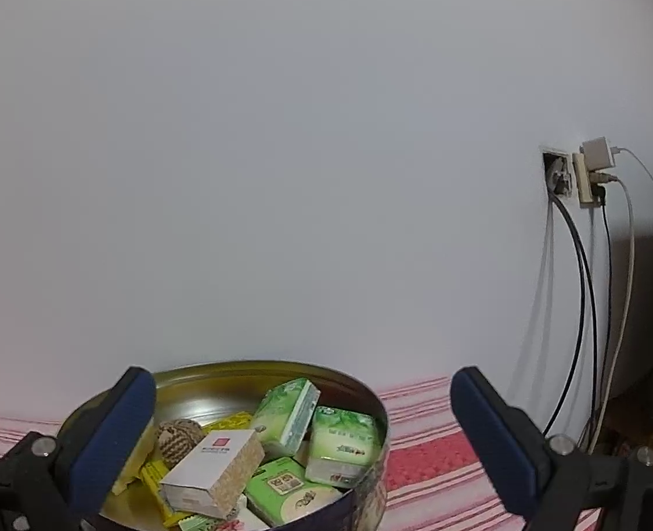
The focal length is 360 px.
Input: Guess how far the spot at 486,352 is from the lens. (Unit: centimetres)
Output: 47.2
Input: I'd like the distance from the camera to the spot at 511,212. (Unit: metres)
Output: 0.464
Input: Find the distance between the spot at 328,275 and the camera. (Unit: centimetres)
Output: 39.0
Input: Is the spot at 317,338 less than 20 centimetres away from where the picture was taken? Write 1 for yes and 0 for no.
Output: 0
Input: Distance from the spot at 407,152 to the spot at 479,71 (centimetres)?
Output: 20.8
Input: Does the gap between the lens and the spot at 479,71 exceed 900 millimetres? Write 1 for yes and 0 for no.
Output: 0
